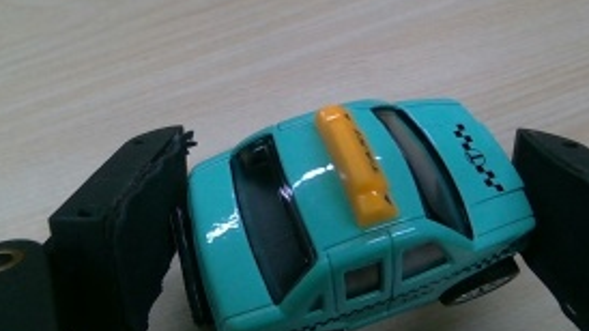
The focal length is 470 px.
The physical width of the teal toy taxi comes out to 34 millimeters.
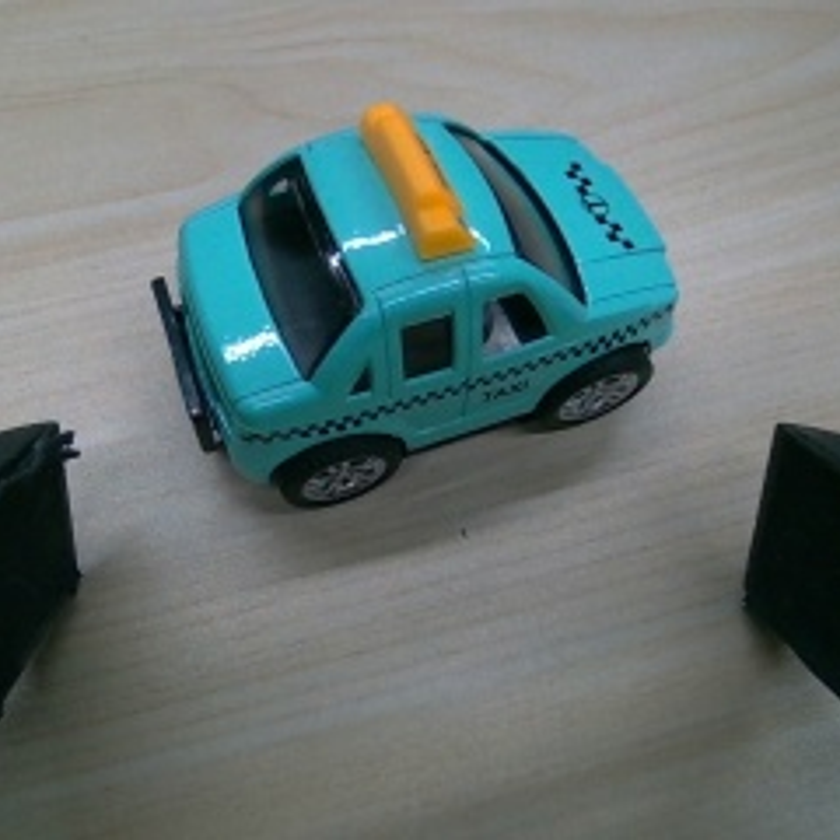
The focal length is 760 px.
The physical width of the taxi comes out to 37 millimeters.
